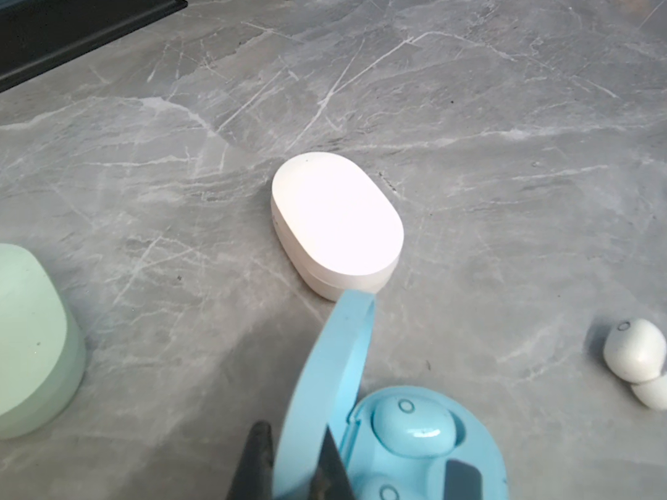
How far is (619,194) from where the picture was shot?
0.699 feet

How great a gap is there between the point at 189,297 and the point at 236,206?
0.150ft

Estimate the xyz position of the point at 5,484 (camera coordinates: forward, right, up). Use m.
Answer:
(0.119, -0.096, -0.064)

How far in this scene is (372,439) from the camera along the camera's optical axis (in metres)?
0.113

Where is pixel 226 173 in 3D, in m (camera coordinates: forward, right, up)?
(0.194, -0.053, 0.035)

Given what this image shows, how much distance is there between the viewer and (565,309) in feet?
0.570

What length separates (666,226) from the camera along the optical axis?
0.204 metres

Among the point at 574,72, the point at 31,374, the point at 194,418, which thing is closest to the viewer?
the point at 31,374

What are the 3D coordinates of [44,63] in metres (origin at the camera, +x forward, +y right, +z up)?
(0.223, -0.174, 0.105)

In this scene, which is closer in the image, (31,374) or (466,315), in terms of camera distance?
(31,374)

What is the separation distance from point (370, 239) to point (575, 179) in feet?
0.417

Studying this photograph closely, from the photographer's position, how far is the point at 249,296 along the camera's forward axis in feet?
0.526

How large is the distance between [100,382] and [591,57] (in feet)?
1.087

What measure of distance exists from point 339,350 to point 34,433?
10.4 centimetres

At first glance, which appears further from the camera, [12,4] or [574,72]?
[574,72]

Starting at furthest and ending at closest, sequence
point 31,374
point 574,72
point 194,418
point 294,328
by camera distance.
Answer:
point 574,72 > point 294,328 > point 194,418 > point 31,374

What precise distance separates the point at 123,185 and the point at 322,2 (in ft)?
0.686

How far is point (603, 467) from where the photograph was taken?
0.473ft

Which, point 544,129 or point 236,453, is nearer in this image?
point 236,453

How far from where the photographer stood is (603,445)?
0.484 feet

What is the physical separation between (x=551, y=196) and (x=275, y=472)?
182 mm

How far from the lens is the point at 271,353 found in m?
0.149

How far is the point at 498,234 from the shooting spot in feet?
0.627
